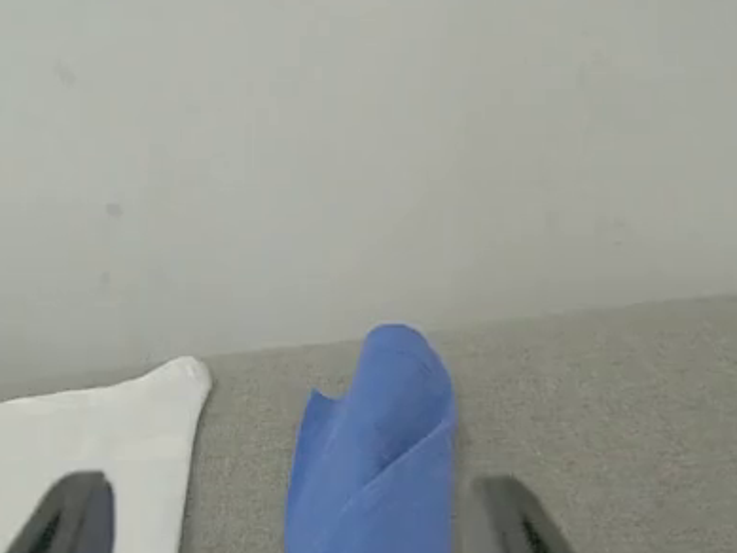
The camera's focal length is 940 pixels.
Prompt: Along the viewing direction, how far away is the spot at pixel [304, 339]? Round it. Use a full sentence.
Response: From where the picture was taken, the spot at pixel [304, 339] is about 64 cm away.

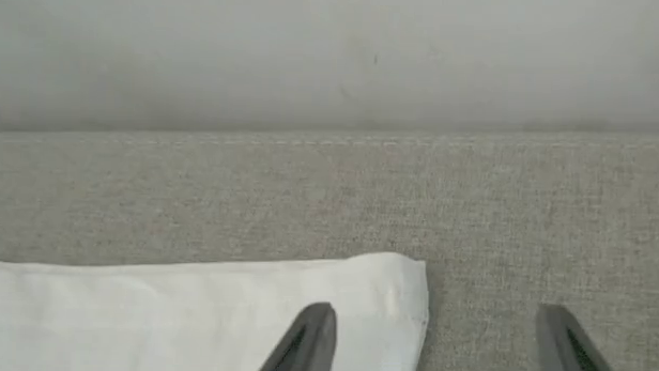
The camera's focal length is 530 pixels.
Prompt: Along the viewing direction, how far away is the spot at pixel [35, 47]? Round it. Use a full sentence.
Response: From where the picture was taken, the spot at pixel [35, 47] is about 36 cm away.

